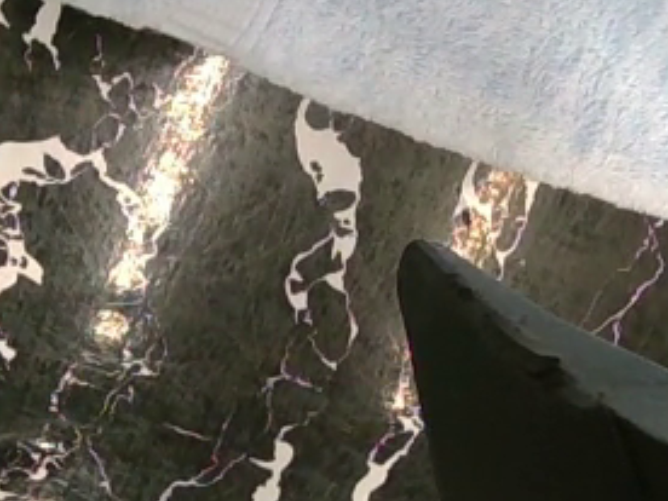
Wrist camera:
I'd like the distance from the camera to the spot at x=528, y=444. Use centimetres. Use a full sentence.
Along the camera's viewing axis, the spot at x=528, y=444 is 10.1 cm out.
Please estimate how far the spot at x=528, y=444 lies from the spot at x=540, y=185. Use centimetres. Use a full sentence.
Measured point to point, the spot at x=528, y=444 and the spot at x=540, y=185 are 19.5 cm apart.
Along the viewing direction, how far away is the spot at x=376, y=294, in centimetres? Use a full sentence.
The spot at x=376, y=294 appears at a camera distance of 28.7 cm.
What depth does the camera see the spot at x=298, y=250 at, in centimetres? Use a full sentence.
The spot at x=298, y=250 appears at a camera distance of 27.3 cm.
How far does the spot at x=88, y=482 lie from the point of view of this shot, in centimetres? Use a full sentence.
The distance between the lens and the spot at x=88, y=482 is 28.8 cm.
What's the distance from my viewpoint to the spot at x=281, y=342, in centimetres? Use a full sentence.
Seen from the camera, the spot at x=281, y=342 lies at a depth of 28.5 cm.
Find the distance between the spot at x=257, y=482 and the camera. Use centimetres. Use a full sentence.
By my estimate, the spot at x=257, y=482 is 30.6 cm from the camera.
